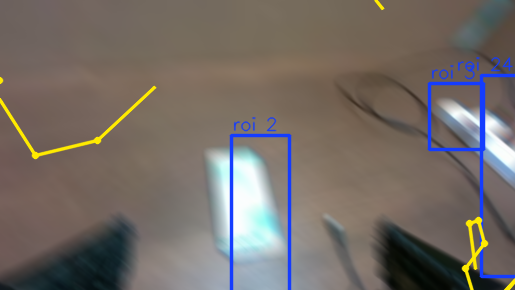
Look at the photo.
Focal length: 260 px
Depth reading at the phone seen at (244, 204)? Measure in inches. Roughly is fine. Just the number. 15
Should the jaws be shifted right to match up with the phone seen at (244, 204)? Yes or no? No
